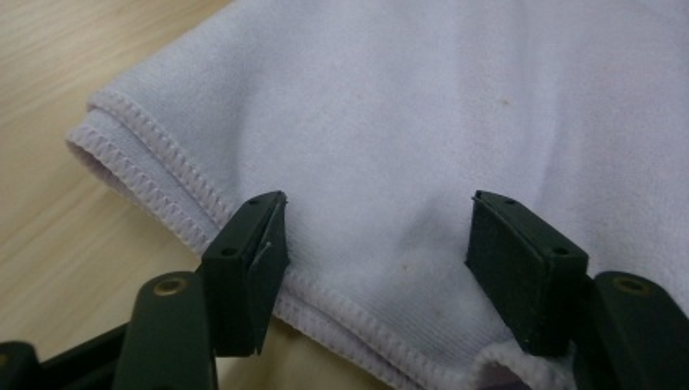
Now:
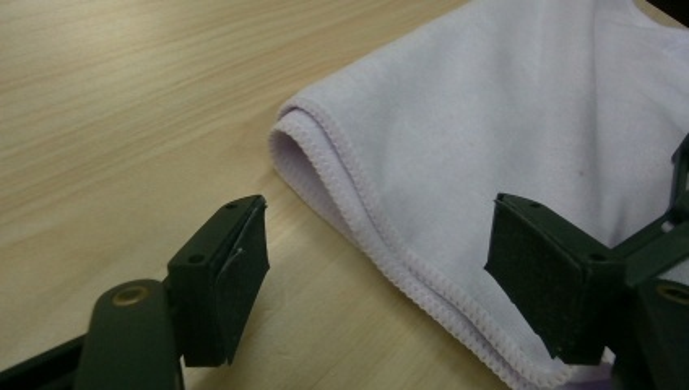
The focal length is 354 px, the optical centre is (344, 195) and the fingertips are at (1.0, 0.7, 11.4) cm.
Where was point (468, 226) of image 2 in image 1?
[347, 131]
